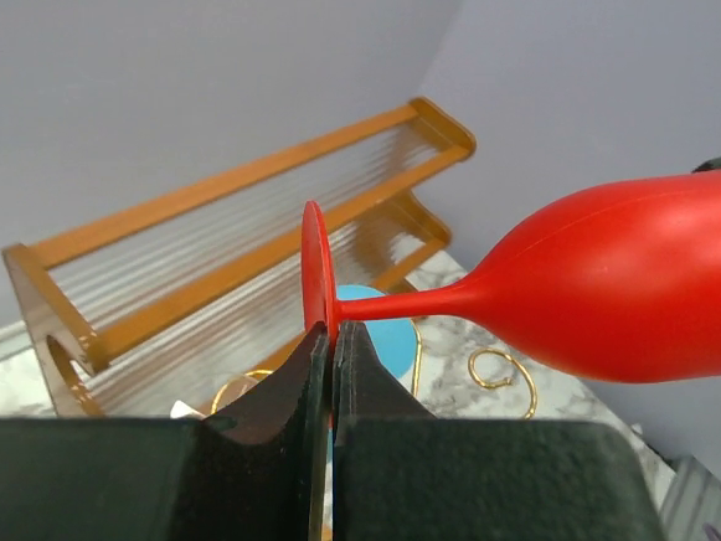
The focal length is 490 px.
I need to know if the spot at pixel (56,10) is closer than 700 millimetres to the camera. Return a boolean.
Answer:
true
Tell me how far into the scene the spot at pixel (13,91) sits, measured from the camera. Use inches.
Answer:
15.7 inches
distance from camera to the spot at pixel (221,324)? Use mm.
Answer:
675 millimetres
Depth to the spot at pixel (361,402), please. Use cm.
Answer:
8.5 centimetres
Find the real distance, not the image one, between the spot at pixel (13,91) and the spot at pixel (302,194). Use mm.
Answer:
259 millimetres
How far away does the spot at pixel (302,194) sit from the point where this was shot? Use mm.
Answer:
499 millimetres
